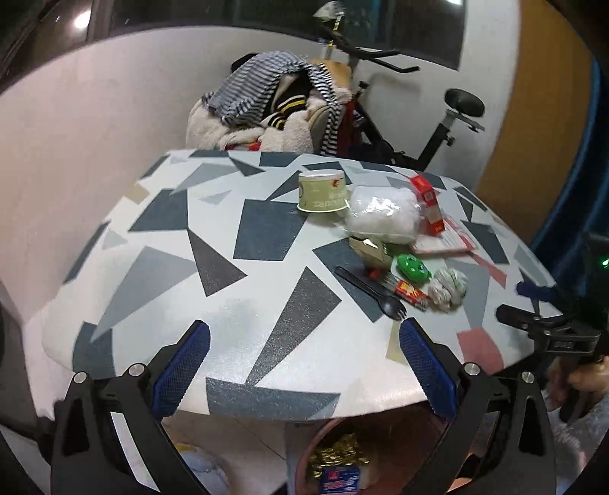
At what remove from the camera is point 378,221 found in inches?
11.91

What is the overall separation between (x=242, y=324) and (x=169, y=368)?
157 millimetres

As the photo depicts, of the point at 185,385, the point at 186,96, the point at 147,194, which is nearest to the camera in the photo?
the point at 185,385

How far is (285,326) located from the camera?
0.227 m

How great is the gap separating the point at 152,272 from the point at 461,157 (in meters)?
1.434

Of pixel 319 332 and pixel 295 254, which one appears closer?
pixel 319 332

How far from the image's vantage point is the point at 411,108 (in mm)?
1066

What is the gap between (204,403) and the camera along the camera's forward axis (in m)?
0.162

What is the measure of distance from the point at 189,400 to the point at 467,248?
452 mm

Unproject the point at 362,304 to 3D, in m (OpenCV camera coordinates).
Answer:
(0.067, 0.058, 0.256)

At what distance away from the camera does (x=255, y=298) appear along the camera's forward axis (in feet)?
0.813

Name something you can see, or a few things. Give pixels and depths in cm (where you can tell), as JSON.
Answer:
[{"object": "brown bin", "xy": [305, 457]}, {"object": "patterned table", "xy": [228, 235], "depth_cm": 31.9}, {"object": "paper cup", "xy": [324, 192], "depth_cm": 33.2}, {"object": "black plastic spork", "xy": [371, 293], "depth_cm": 26.5}, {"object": "small red wrapper", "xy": [409, 293], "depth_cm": 26.0}]

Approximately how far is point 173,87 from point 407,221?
1055 mm

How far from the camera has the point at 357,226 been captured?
0.312m

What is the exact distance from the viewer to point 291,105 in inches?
27.65

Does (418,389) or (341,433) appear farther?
(341,433)

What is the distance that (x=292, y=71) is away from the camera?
0.671 meters

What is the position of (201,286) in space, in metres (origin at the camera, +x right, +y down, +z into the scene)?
(-0.117, 0.038, 0.250)
